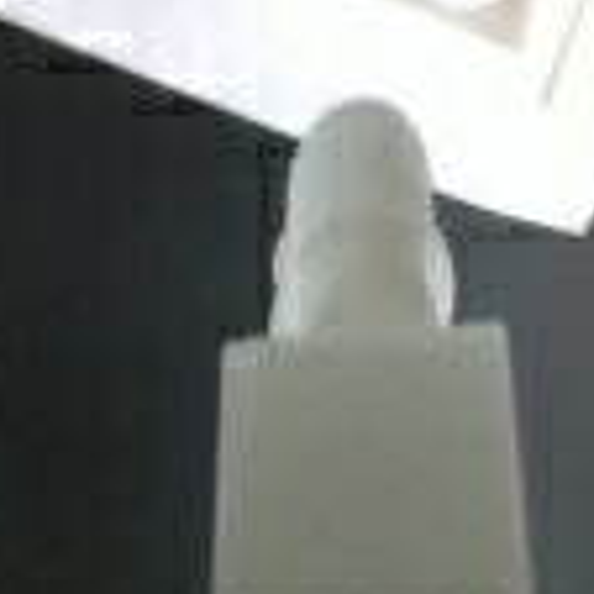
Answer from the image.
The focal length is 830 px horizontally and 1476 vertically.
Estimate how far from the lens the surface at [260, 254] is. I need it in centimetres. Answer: Around 24.8 cm
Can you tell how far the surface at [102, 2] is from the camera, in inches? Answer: Around 6.8 in
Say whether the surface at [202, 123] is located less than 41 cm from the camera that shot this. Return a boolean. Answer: True
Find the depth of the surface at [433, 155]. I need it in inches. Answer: Around 7.5 in
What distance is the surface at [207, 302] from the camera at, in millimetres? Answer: Around 258 mm
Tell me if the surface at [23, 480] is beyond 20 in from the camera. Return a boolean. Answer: False
